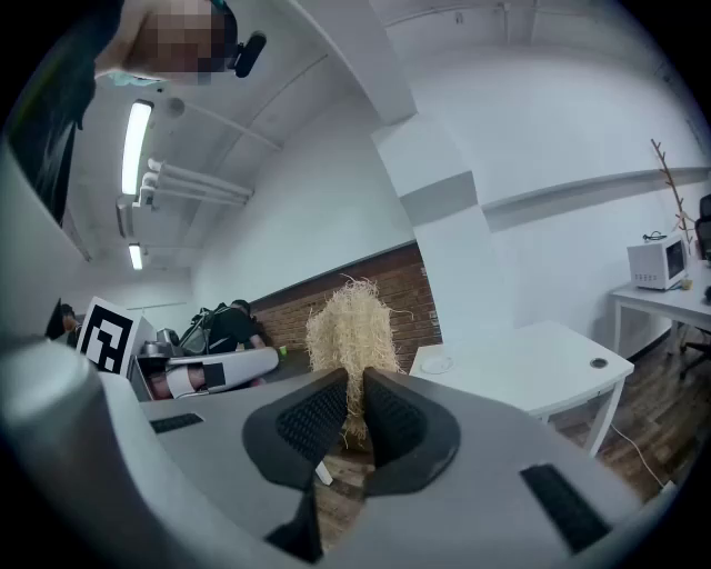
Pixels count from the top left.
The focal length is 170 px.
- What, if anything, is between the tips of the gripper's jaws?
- A bundle of straw-coloured strands is between the tips of the jaws.
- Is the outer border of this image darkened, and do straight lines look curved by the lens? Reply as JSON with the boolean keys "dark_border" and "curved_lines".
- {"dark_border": true, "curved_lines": true}
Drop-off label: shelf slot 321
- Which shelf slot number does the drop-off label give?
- The label gives shelf slot 321.
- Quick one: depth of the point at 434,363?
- The camera is 70.2 cm from the point at 434,363.
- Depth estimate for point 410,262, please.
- Estimated at 116.2 cm.
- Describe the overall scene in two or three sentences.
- A wide fisheye view shows an indoor room with white walls, white tables, a wood-look floor and a section of brown brick. A gripper with dark textured jaws is in the foreground, with a shaggy straw-coloured bundle at its tips. One person with a blurred face leans in at the top left, and another in dark clothing is bent over farther back.
